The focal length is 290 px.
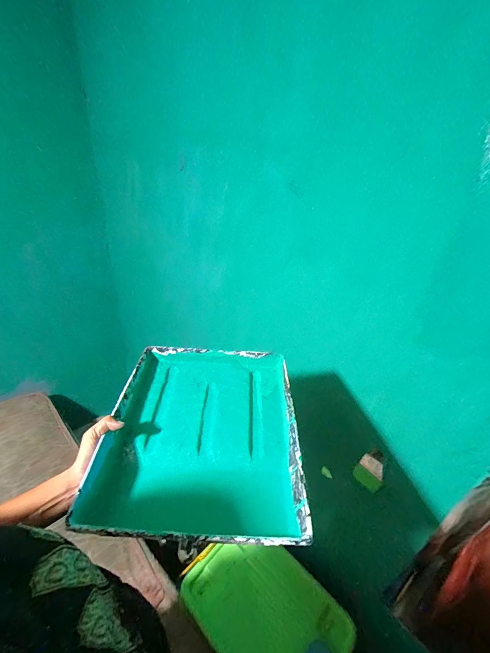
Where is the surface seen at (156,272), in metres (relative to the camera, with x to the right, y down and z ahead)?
(-0.231, -0.140, 0.765)

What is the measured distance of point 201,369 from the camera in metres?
0.602

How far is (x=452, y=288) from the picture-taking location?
615 mm

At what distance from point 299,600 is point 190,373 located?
94.4cm

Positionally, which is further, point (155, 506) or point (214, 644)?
point (214, 644)

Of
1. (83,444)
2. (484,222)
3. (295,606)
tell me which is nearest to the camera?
(83,444)

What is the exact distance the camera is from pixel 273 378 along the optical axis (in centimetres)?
59.9

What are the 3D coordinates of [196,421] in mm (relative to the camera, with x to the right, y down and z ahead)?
(-84, 166, 512)

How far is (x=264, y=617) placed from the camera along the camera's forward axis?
3.175 feet

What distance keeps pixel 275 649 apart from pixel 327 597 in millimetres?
216

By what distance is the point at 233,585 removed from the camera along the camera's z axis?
1.023 metres

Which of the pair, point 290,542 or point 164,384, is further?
point 164,384

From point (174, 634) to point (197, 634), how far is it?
0.078m

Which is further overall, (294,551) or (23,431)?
(23,431)

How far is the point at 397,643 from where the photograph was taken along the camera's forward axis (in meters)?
0.908

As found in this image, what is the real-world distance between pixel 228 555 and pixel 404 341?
976 mm

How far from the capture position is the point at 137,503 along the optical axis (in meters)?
0.424

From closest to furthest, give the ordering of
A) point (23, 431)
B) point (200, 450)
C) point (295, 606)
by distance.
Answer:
point (200, 450) < point (295, 606) < point (23, 431)

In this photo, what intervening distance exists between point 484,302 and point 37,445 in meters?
1.925

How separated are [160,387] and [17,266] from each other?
0.368 meters

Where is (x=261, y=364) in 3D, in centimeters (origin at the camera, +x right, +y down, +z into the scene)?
(3.4, 8.0, 61.8)

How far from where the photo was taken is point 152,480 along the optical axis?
1.455ft

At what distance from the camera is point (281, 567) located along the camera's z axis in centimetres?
104.3
